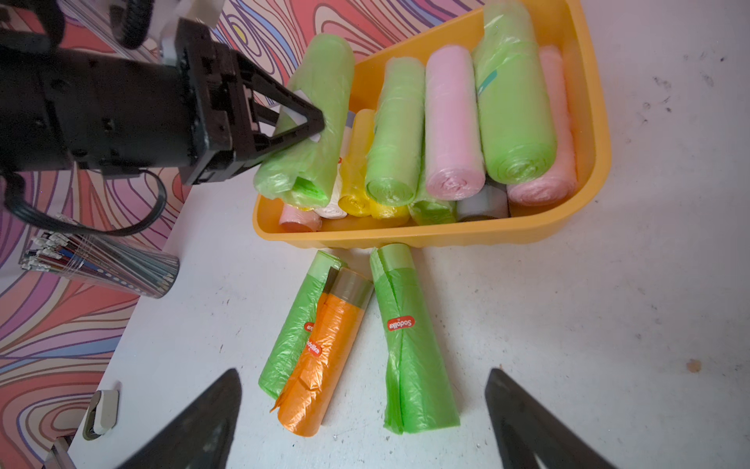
Can you tell which is nearer the fingertips, the shallow orange-yellow plastic storage box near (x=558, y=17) or the pale green roll near (x=516, y=127)? Reply in plain English. Nearer: the pale green roll
How big is the sideways gap from the hand to the red label near (x=404, y=321), and which way? Reply in plain English. Close to 0.035 metres to the right.
